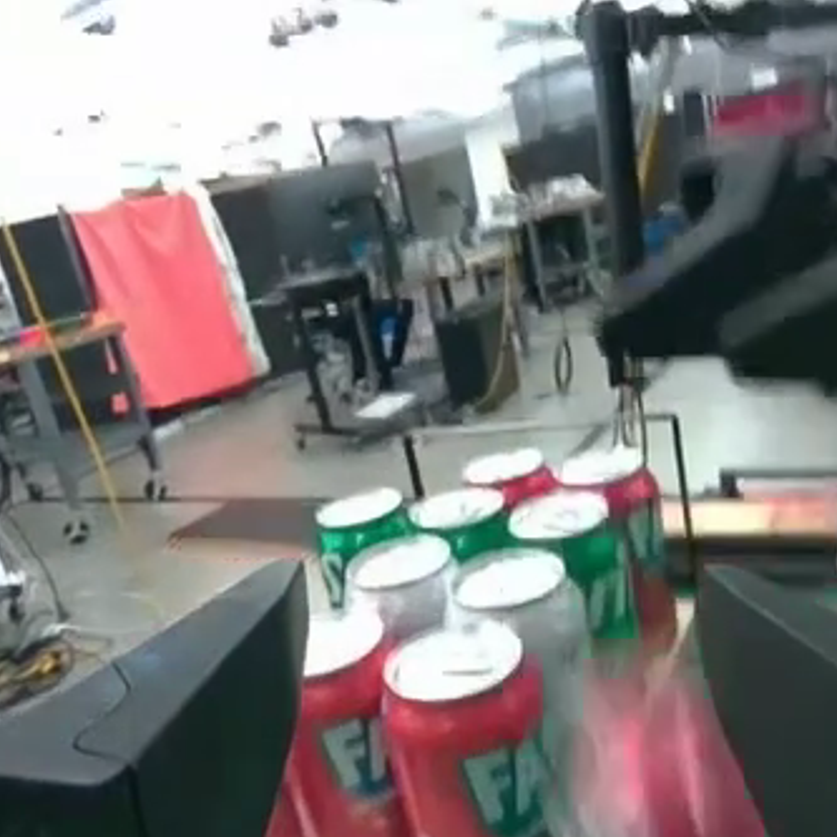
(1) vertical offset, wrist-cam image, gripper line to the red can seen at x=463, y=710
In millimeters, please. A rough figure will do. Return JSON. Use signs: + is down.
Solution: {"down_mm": 130}
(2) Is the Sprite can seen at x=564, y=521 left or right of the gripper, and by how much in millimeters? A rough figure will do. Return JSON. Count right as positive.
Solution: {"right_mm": 57}
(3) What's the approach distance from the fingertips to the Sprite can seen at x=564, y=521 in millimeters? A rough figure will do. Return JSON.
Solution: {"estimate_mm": 282}
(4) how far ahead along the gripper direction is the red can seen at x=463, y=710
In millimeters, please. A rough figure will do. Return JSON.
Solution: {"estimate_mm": 146}
